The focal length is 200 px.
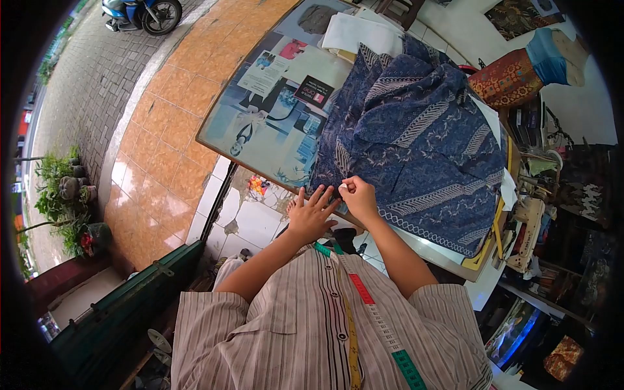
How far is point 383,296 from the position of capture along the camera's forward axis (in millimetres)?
283

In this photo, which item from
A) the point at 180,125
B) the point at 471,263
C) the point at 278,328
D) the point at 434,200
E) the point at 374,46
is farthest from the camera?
the point at 180,125

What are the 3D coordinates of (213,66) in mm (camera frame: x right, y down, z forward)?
(-860, -1063, 1224)

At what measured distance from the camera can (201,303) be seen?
26.9 cm

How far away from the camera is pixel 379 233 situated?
43.2cm

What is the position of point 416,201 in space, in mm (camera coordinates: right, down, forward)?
(311, 17, 581)

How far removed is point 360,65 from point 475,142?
0.513 m

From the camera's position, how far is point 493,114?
57.8 cm

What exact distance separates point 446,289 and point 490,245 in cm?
64.6

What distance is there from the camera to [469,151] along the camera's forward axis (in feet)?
1.852

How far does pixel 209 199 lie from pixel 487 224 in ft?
5.460

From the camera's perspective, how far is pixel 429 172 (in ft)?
1.896

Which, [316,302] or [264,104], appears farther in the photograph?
[264,104]

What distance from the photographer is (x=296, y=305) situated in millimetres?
238

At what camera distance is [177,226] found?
1.327 meters

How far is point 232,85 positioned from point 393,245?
611 mm

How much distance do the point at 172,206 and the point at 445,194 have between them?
69.30 inches

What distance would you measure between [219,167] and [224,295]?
1.200 meters

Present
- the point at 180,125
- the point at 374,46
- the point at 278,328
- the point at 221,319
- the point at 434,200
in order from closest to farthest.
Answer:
1. the point at 278,328
2. the point at 221,319
3. the point at 374,46
4. the point at 434,200
5. the point at 180,125

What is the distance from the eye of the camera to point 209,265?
1342 millimetres

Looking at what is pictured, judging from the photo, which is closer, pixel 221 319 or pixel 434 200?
pixel 221 319

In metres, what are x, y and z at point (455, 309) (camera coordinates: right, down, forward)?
(0.245, 0.204, 0.252)

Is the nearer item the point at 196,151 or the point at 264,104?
the point at 264,104
